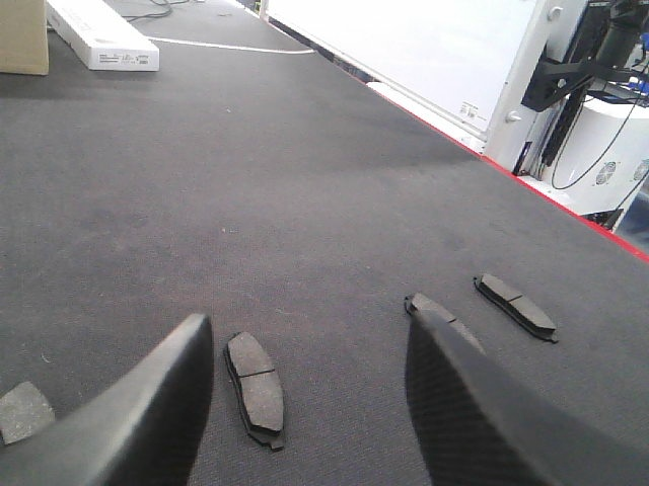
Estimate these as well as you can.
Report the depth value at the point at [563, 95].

Maybe 151.1 centimeters.

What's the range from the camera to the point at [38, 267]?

Estimated at 48.3 centimeters.

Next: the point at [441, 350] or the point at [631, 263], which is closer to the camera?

The point at [441, 350] is nearer the lens.

